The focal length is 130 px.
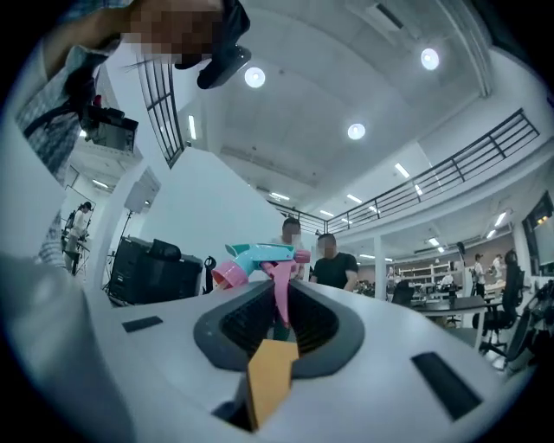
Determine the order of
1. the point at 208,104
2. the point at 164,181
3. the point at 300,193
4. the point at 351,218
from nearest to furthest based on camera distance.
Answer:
the point at 164,181 → the point at 208,104 → the point at 351,218 → the point at 300,193

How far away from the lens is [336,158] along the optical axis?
13.793 feet

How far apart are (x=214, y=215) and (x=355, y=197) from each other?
5.887 m

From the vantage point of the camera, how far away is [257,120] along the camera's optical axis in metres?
3.499

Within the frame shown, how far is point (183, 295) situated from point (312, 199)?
6178mm

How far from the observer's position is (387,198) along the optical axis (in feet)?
11.150

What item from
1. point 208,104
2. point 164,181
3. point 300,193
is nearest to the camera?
point 164,181

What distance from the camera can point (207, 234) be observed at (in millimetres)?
2381

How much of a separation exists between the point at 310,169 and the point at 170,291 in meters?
5.252

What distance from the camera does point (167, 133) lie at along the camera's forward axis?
203.8 centimetres

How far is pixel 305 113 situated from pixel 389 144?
283.3 centimetres

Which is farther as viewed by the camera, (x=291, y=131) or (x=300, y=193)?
(x=300, y=193)

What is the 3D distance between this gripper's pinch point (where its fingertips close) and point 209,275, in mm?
1890

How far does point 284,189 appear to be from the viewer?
20.258ft

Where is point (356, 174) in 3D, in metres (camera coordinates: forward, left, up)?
(4.515, -2.998, 1.711)

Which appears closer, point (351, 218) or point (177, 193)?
point (177, 193)

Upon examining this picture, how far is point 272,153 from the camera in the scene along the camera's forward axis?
179.42 inches

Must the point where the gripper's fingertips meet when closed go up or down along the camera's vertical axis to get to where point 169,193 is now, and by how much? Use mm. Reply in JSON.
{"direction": "up", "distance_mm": 577}

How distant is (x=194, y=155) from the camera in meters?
2.646

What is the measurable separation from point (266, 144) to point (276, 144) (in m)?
0.367

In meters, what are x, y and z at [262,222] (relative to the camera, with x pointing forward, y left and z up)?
(2.965, 0.366, -0.099)

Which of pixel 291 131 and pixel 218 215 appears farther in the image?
pixel 291 131

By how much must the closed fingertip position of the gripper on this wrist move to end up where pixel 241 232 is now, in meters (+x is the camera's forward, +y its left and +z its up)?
(2.593, 0.771, -0.240)

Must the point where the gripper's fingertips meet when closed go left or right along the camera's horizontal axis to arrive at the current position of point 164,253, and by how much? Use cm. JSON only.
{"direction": "left", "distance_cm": 111.6}

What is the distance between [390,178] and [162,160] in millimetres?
7178

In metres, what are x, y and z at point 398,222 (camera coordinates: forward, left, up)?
(2.607, -2.997, -0.109)

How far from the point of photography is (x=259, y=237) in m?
2.841
